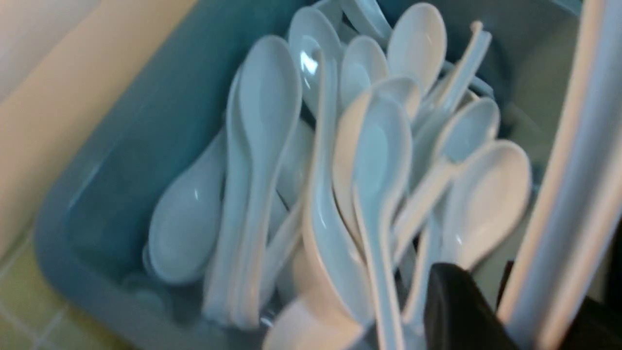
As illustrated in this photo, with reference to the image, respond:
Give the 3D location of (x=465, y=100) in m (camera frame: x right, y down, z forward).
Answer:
(0.085, -0.048, 0.257)

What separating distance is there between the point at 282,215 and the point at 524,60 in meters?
0.173

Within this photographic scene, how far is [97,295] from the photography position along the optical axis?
0.160 metres

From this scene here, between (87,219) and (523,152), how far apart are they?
7.92 inches

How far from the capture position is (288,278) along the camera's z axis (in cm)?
21.3

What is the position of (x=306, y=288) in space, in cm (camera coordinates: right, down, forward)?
(-0.6, 4.9, 20.5)

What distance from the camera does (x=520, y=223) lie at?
0.220m

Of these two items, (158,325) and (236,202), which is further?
(236,202)

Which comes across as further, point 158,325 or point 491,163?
point 491,163

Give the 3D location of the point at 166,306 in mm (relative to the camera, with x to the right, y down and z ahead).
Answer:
(-63, 51, 182)

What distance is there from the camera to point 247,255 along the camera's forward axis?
0.206 m

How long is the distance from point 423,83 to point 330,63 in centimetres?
5.4

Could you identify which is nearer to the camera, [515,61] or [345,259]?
[345,259]

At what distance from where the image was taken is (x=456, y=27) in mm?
270

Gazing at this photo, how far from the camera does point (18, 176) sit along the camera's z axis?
0.753ft

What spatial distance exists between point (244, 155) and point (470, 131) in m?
0.122

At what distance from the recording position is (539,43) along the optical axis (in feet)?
0.836

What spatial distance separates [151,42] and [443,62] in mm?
184

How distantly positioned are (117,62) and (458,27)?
207 mm

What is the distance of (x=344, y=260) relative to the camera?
0.197 meters

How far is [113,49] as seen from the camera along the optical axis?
0.261m
